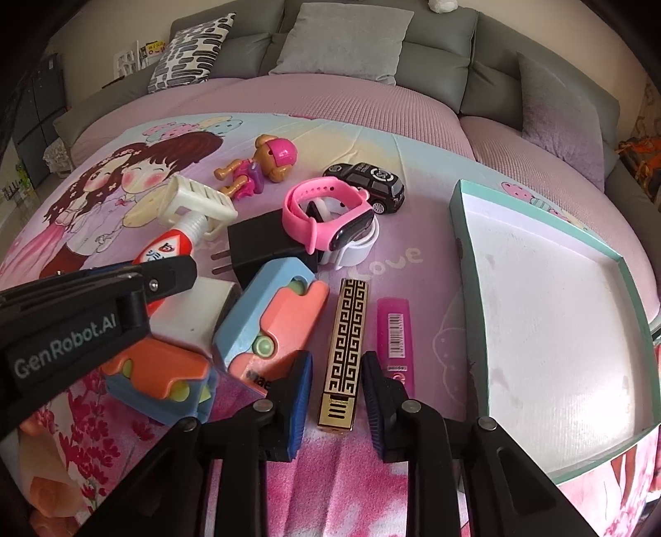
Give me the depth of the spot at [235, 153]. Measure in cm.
23.8
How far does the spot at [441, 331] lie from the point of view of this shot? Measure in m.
0.143
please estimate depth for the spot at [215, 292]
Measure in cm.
12.3
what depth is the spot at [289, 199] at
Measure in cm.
13.6
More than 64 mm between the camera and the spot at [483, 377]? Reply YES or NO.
YES
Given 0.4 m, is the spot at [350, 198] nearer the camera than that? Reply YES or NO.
YES
